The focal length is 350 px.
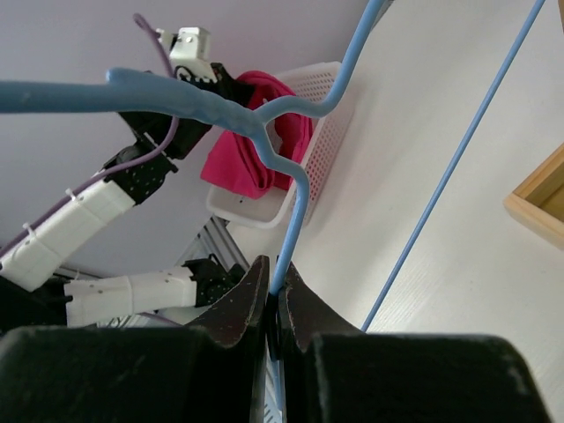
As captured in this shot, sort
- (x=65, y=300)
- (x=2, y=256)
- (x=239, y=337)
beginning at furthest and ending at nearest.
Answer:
(x=65, y=300), (x=2, y=256), (x=239, y=337)

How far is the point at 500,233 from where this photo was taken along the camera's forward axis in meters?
0.440

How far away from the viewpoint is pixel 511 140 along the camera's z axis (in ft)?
1.558

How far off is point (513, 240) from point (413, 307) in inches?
6.02

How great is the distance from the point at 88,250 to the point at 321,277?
584mm

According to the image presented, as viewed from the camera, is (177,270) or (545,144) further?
(177,270)

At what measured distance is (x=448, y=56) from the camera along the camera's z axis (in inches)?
23.88

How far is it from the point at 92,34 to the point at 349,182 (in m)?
0.544

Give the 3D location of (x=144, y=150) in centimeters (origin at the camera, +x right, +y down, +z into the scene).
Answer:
(-18.9, -8.8, 47.2)

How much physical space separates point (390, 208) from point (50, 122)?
0.658 metres

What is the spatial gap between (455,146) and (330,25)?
1.554 ft

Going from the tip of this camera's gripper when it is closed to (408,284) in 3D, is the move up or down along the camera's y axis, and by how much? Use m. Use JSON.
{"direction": "down", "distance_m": 0.081}

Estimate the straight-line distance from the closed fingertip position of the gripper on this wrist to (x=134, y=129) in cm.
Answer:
38.7

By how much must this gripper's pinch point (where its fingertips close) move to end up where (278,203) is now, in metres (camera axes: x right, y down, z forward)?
(-0.005, -0.045, 0.609)

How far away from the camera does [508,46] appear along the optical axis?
53.4cm

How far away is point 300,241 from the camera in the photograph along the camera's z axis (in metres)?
0.679

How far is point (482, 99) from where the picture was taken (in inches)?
20.83

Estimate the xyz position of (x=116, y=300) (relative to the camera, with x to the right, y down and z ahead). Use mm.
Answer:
(-255, 133, 529)

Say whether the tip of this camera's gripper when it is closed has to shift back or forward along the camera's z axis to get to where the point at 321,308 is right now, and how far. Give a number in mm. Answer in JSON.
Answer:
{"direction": "back", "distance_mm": 59}

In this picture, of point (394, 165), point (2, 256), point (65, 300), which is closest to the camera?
point (2, 256)

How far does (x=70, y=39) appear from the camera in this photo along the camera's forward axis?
2.012 feet

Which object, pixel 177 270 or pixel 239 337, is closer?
pixel 239 337

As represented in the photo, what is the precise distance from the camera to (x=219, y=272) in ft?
2.074

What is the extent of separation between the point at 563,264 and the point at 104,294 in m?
0.605

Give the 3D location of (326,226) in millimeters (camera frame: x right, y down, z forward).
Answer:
(83, 22, 647)

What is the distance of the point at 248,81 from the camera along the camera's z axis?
587 mm

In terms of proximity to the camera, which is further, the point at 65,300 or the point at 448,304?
the point at 65,300
